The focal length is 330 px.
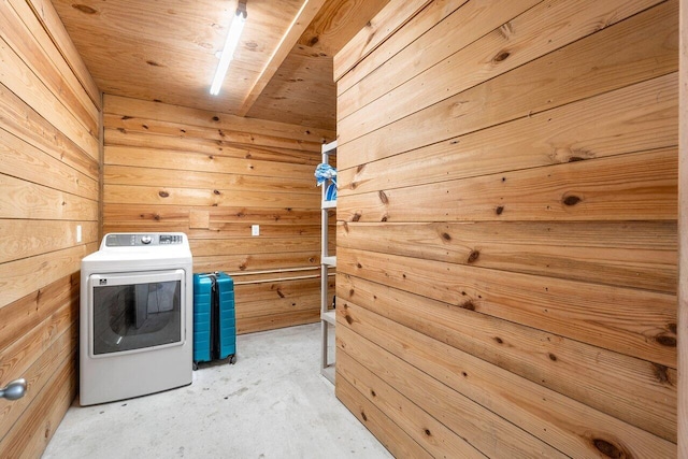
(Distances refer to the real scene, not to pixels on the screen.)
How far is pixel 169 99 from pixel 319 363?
2732mm

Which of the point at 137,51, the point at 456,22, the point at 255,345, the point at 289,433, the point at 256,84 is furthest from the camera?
the point at 255,345

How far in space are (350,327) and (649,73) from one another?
1.68 meters

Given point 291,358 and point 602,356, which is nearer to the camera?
point 602,356

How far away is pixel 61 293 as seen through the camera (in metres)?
1.95

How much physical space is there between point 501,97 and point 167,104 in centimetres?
310

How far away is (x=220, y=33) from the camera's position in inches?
79.4

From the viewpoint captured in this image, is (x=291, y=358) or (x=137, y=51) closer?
(x=137, y=51)

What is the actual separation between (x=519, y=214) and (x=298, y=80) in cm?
226

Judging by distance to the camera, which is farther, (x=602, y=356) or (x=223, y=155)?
(x=223, y=155)

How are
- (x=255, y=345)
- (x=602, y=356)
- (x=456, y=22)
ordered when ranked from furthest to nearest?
(x=255, y=345), (x=456, y=22), (x=602, y=356)

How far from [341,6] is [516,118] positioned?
1.30 m

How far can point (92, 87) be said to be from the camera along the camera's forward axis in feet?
8.57

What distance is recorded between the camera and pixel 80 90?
2.28m

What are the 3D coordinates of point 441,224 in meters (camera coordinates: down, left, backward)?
(-0.02, -0.39, -1.32)

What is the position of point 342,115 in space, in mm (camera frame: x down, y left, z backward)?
(-723, 10, -2070)

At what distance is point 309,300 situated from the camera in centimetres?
384

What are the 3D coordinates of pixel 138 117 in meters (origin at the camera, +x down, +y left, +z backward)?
(-1.03, 1.90, -3.02)

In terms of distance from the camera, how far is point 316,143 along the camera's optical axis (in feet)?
12.8

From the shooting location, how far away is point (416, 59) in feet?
4.77

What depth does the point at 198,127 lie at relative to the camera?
3.25 m

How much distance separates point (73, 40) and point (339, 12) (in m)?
1.70

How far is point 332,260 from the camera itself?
243 cm
